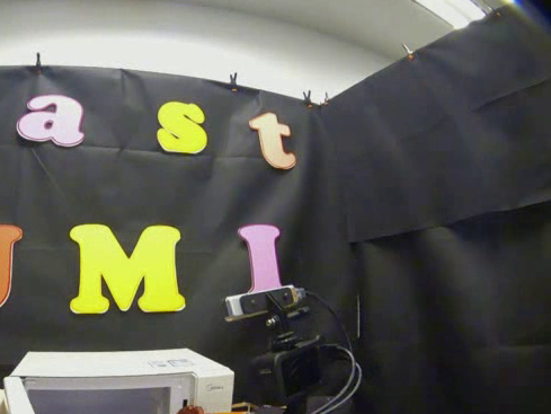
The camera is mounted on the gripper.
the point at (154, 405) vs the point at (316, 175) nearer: The point at (154, 405).
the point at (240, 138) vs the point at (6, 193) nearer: The point at (6, 193).
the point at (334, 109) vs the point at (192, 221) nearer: The point at (192, 221).
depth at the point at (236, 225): 46.3 inches.
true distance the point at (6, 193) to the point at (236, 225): 28.5 inches.
